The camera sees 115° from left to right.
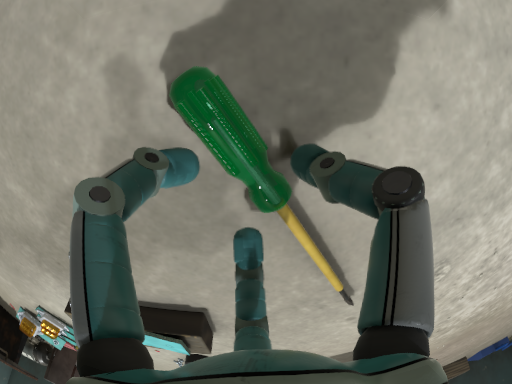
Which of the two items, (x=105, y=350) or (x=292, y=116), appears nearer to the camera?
(x=105, y=350)

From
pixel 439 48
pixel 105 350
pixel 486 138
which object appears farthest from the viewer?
pixel 486 138

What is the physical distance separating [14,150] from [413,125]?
0.305 meters

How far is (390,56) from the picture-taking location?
112 mm

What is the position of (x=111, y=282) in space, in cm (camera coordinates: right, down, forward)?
(-3.5, 2.2, 5.2)

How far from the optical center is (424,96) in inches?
4.89

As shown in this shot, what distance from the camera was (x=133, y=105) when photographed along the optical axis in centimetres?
13.2

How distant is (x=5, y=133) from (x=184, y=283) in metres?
0.224

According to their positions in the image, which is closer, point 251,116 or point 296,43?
point 296,43

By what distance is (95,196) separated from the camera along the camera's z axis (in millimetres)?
68

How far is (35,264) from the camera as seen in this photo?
25.1 cm

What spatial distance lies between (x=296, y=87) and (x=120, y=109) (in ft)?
0.339

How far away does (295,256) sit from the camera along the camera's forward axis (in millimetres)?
212

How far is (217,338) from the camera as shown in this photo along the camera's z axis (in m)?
0.341

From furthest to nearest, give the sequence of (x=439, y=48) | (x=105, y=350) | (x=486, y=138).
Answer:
(x=486, y=138) > (x=439, y=48) > (x=105, y=350)

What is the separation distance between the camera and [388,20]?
10.0 cm

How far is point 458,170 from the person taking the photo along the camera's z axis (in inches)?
6.10

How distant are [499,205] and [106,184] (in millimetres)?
317

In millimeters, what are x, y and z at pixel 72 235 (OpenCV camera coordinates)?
(-50, 12, 57)

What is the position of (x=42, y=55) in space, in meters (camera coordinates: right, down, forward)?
(-0.136, -0.087, 0.105)

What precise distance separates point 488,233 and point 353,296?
179 mm

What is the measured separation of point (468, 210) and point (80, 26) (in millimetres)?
329

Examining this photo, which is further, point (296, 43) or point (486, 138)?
point (486, 138)
